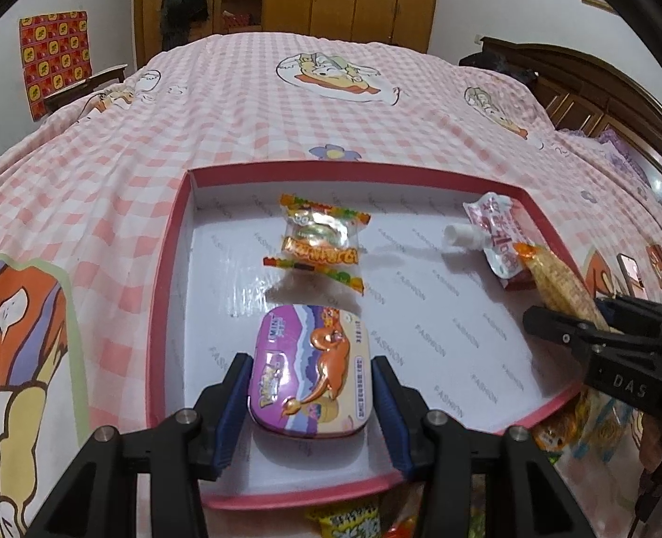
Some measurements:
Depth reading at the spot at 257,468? 3.7 inches
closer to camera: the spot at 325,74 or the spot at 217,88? The spot at 217,88
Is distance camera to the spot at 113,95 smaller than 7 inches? Nope
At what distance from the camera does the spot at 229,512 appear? 3.1 inches
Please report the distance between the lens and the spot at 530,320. 6.0 inches
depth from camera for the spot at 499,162 13.1 inches
